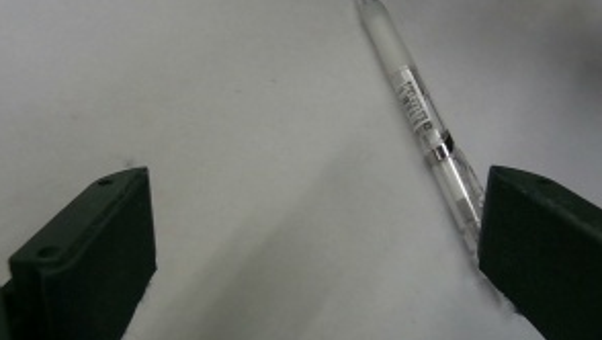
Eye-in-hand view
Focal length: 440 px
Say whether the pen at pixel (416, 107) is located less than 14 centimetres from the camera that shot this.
no
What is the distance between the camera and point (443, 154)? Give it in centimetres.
17 centimetres
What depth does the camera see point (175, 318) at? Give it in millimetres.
127 millimetres
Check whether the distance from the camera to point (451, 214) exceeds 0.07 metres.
yes
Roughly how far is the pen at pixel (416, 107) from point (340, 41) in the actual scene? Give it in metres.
0.05 metres
